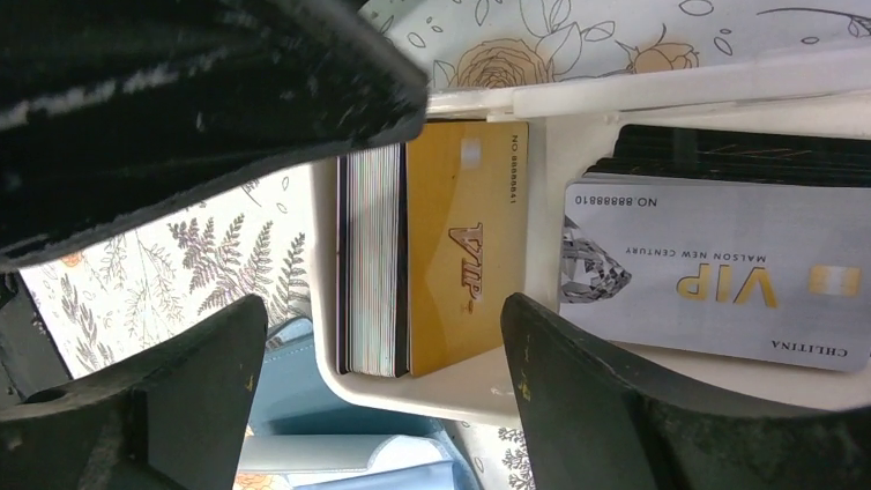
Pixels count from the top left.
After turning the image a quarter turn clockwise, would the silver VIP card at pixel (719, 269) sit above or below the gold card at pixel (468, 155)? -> Below.
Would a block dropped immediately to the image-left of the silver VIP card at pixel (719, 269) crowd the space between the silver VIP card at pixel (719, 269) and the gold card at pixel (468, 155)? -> Yes.
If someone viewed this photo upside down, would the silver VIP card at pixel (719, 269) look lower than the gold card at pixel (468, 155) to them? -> No.
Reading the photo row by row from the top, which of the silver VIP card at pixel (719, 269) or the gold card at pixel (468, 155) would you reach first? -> The gold card.
